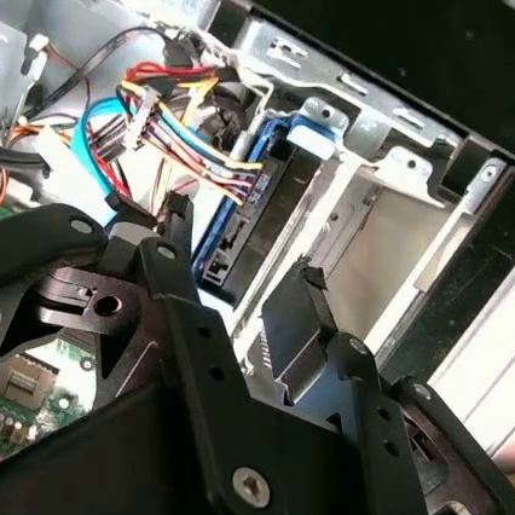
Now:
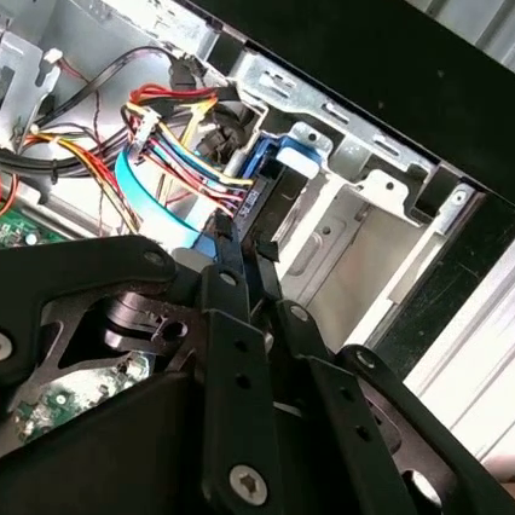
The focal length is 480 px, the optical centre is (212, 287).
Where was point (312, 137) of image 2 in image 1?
[326, 113]
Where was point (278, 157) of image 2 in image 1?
[289, 137]
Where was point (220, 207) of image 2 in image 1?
[227, 194]
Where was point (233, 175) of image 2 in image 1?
[240, 159]
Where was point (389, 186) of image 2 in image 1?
[411, 165]
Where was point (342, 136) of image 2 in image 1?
[359, 110]
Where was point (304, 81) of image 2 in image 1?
[316, 50]
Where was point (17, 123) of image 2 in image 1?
[4, 115]
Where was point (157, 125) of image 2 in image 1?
[157, 104]
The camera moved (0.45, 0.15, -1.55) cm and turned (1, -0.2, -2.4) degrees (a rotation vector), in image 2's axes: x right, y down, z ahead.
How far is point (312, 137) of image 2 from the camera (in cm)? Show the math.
Same point in image 1: (326, 113)
Lens distortion: small
Corrected for the turn = (326, 113) rotated by (-1, 0.2, 2.4) degrees = (334, 127)
Parallax in x = 334 - 312 = 22 px
Pixels from centre = 334 - 212 = 122 px
Depth = (focal length × move right - pixels from centre × move ahead) / parallax = (480 × 0.45 - 122 × (-1.55)) / 22 = (216 - (-189.1)) / 22 = 405.1 / 22 = 18.4 cm
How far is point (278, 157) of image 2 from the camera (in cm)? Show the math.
Same point in image 1: (289, 137)
Lens distortion: small
Corrected for the turn = (289, 137) rotated by (-1, 0.2, 2.4) degrees = (296, 149)
Parallax in x = 296 - 278 = 18 px
Pixels from centre = 296 - 212 = 84 px
Depth = (focal length × move right - pixels from centre × move ahead) / parallax = (480 × 0.45 - 84 × (-1.55)) / 18 = (216 - (-130.2)) / 18 = 346.2 / 18 = 19.2 cm
